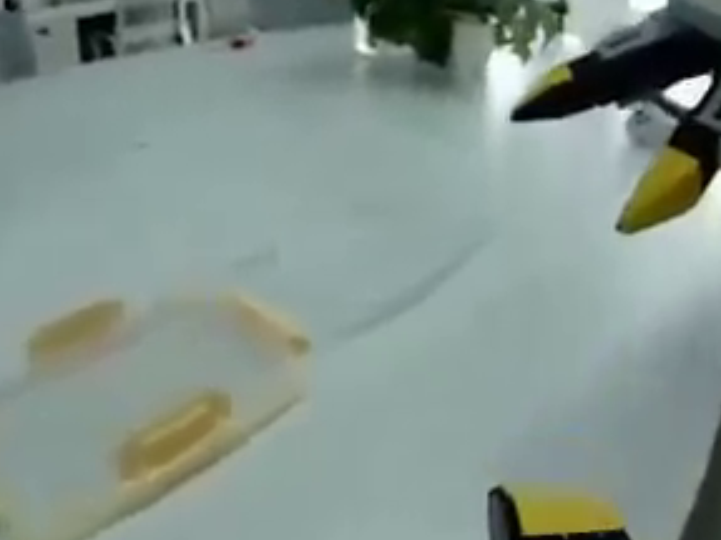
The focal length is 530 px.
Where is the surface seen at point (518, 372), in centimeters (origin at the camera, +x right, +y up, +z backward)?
(9.4, -5.9, -30.0)

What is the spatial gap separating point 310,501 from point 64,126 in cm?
62.3

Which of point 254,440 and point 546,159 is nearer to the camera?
point 254,440

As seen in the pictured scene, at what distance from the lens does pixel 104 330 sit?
268 mm

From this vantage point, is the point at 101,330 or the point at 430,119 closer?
the point at 101,330

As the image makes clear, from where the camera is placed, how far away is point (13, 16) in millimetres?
922

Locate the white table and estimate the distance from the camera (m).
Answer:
(478,302), 0.354 m

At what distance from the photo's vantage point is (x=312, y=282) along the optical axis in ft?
1.171

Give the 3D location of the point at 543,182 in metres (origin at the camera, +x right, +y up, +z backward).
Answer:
(0.199, 0.090, -0.543)

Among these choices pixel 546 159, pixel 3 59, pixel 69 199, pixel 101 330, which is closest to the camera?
pixel 101 330

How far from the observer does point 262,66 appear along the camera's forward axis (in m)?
0.940

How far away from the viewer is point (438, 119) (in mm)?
693

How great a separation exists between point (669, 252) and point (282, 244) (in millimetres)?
351

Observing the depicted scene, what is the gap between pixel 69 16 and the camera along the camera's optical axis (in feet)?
8.006

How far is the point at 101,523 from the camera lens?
0.190 meters

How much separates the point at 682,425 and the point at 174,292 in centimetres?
33.3

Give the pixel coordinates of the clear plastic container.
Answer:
[129, 423]

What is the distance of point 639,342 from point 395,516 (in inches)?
8.48

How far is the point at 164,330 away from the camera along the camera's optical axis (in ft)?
0.988
